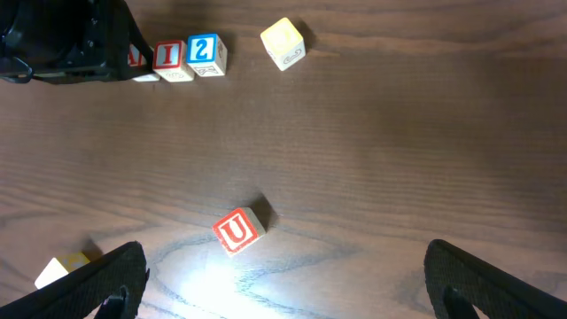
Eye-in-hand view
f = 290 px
the white block located at column 170, row 66 alignment move from the gripper axis: Left by 11cm, then up by 4cm
fingertips to the pale block located at column 64, row 264 along approach axis: 13cm
the pale block located at column 64, row 264 side relative to gripper (left/right): Left
Up or down in image to aim the fingers at the pale block located at column 64, row 264: Down
forward distance from the jaw tips along the approach axis to the white block located at column 170, row 66: 21cm
